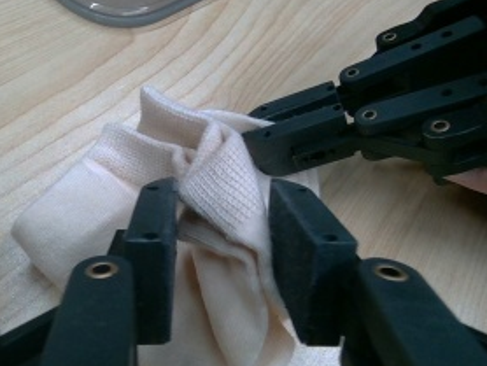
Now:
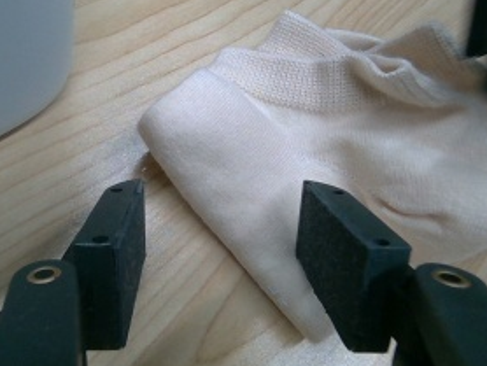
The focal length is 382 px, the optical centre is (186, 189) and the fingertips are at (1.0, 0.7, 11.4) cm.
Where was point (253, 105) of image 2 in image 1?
[127, 195]
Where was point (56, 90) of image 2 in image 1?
out of view
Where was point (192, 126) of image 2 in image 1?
[64, 229]
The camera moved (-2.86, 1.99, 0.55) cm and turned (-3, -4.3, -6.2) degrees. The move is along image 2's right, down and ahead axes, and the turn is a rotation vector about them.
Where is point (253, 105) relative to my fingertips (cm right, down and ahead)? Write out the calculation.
In image 1: (127, 195)
Lens distortion: small
With the camera's turn undone = (127, 195) rotated by (3, 4.3, 6.2) degrees = (157, 170)
Parallax in x = 157 − 253 = -96 px
Pixels from centre = 157 − 186 = -29 px
Depth = (focal length × move right − pixels from centre × move ahead) ÷ parallax = (382 × (-2.86) − (-29) × 0.55) ÷ (-96) = (-1092.52 − (-15.95)) ÷ (-96) = -1076.57 ÷ (-96) = 11.2 cm
Right of the camera = (x − centre x) × depth ÷ focal length = (253 − 186) × 11.2 ÷ 382 = 2.0 cm
Down from the camera = (y − centre y) × depth ÷ focal length = (105 − 189) × 11.2 ÷ 382 = -2.5 cm
From the fingertips = (right, down, depth) − fingertips = (2.0, -2.5, 11.2) − (1.0, 0.7, 11.4) = (1.0, -3.2, -0.2) cm
Would the fingertips close on that exact spot? no
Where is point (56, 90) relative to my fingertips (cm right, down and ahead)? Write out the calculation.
In image 1: out of view, so can't triangulate
Depth ≈ 12.3 cm
Right of the camera = (x − centre x) × depth ÷ focal length = (56 − 186) × 12.3 ÷ 382 = -4.2 cm
Down from the camera = (y − centre y) × depth ÷ focal length = (90 − 189) × 12.3 ÷ 382 = -3.2 cm
From the fingertips = (right, down, depth) − fingertips = (-4.2, -3.2, 12.3) − (1.0, 0.7, 11.4) = (-5.2, -3.9, 0.9) cm
Would the fingertips close on that exact spot? no
